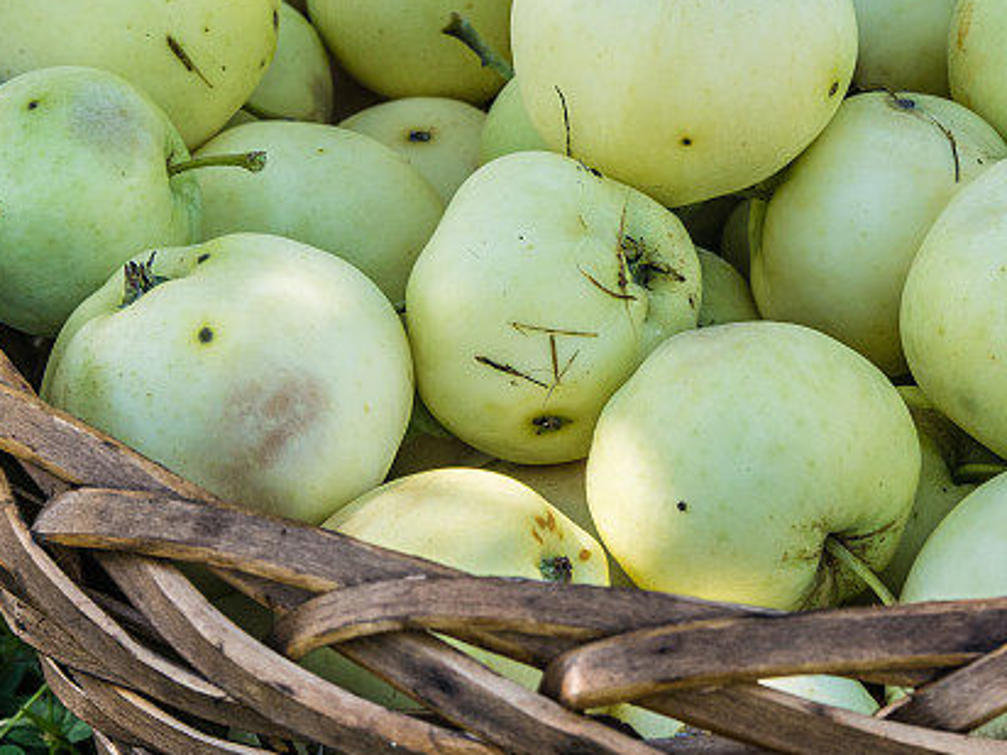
Q: What's the distance to the apple with brown spot at (243,370) from the camera position?
[a] 11.3 inches
[b] 17.7 inches
[c] 4.6 inches
[d] 7.2 inches
A: b
Q: What distance is pixel (861,164) from the camera at?
[a] 39.8 inches
[b] 20.1 inches
A: b
Q: What's the range from the camera to pixel (426,328)?
[a] 18.9 inches
[b] 41.2 inches
A: a
Q: Pixel (135,37) — depth?
[a] 4.5 inches
[b] 9.6 inches
[c] 2.1 inches
[d] 20.5 inches
A: d
Q: I'd like the distance from the camera to pixel (996,375).
[a] 18.4 inches
[b] 8.1 inches
[c] 12.2 inches
[d] 27.7 inches
A: a
